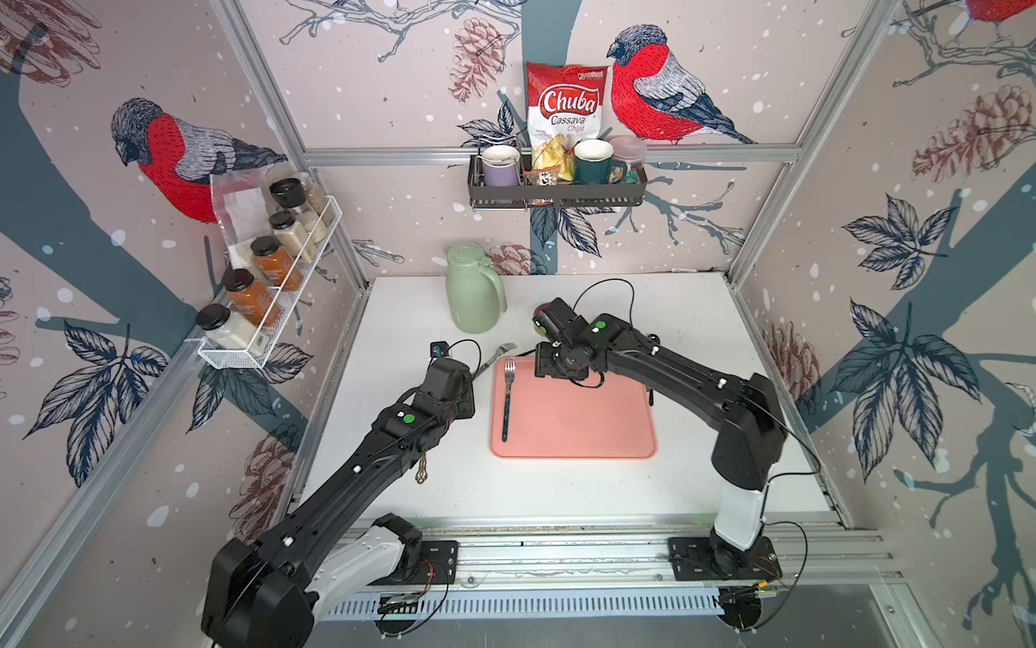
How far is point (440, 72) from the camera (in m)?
0.840
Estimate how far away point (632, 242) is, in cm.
122.8
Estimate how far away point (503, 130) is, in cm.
95.0
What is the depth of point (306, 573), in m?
0.413
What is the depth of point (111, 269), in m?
0.537
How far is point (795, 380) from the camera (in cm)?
101.2
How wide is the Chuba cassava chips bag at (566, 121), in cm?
18.4
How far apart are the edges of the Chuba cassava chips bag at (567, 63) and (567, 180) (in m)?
0.225
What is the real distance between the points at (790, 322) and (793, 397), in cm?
19.6
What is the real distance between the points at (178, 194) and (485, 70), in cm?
61.5
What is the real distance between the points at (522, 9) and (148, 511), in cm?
106.1
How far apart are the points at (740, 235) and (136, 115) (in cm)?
137.5
